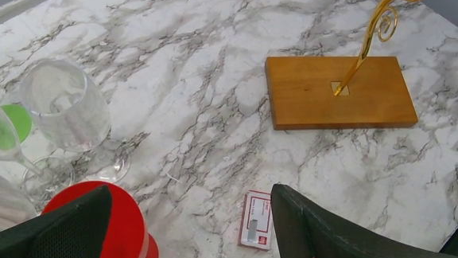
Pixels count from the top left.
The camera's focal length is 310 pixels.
Going straight to the red cup from the small card at (255,232), does the wrist move toward the image's right or left side?
left
Which way does the red cup travel if it's shoved inward, toward the photo's middle, left or right?
right
If the small card at (255,232) gets picked up only if it is not closer to the camera than the red cup, does the small card at (255,232) get picked up?
yes
Pulled directly away from the camera, would the small card at (255,232) lead the way ahead of the red cup?
yes
